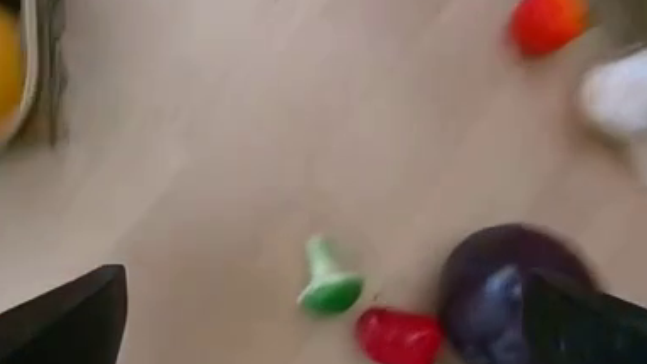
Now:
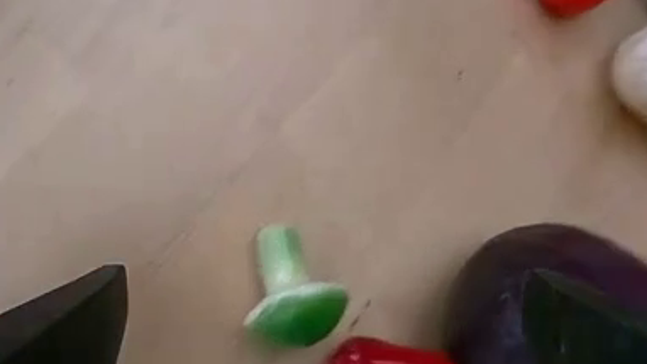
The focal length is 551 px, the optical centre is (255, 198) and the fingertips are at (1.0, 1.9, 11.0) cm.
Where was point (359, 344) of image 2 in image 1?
[374, 312]
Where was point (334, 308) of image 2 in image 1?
[353, 289]
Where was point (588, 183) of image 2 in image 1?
[562, 184]
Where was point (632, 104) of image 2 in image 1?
[590, 124]
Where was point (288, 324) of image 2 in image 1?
[323, 301]
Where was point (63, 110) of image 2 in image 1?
[176, 169]
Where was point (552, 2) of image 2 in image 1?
[525, 47]
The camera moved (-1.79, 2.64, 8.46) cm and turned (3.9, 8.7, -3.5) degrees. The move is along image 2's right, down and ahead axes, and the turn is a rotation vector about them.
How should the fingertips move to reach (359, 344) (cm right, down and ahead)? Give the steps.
Match in image 1: (374, 312)
Lens distortion: small
Corrected for the turn = (374, 312) rotated by (-3.9, -8.7, 3.5) degrees = (282, 354)
Shift in x = 282 − 359 = -77 px
Pixels from centre = 282 − 255 = 27 px
Depth = (focal length × move right − pixels from centre × move ahead) ÷ shift = (551 × (-1.79) − 27 × 8.46) ÷ (-77) = (-986.29 − 228.42) ÷ (-77) = -1214.71 ÷ (-77) = 15.8 cm
Right of the camera = (x − centre x) × depth ÷ focal length = (359 − 255) × 15.8 ÷ 551 = 3.0 cm
Down from the camera = (y − centre y) × depth ÷ focal length = (344 − 198) × 15.8 ÷ 551 = 4.2 cm
From the fingertips = (right, down, depth) − fingertips = (3.0, 4.2, 15.8) − (1.0, 1.9, 11.0) = (2.0, 2.3, 4.8) cm
Between the fingers? no
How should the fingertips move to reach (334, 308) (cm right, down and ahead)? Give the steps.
Match in image 1: (353, 289)
Lens distortion: small
Corrected for the turn = (353, 289) rotated by (-3.9, -8.7, 3.5) degrees = (262, 330)
Shift in x = 262 − 334 = -72 px
Pixels from centre = 262 − 255 = 7 px
Depth = (focal length × move right − pixels from centre × move ahead) ÷ shift = (551 × (-1.79) − 7 × 8.46) ÷ (-72) = (-986.29 − 59.22) ÷ (-72) = -1045.51 ÷ (-72) = 14.5 cm
Right of the camera = (x − centre x) × depth ÷ focal length = (334 − 255) × 14.5 ÷ 551 = 2.1 cm
Down from the camera = (y − centre y) × depth ÷ focal length = (308 − 198) × 14.5 ÷ 551 = 2.9 cm
From the fingertips = (right, down, depth) − fingertips = (2.1, 2.9, 14.5) − (1.0, 1.9, 11.0) = (1.1, 1.0, 3.5) cm
Between the fingers? no
